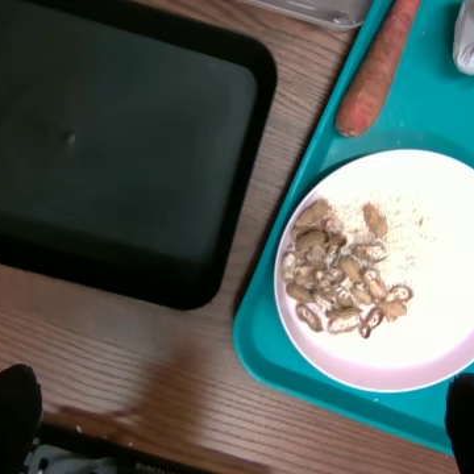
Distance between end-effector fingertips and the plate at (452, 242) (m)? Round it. 0.28 m.
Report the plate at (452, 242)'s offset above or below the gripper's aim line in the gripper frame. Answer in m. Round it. 0.07 m down.
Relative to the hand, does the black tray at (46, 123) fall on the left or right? Left.
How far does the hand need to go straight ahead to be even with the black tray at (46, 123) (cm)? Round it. 24 cm.
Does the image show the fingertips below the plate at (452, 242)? Yes.
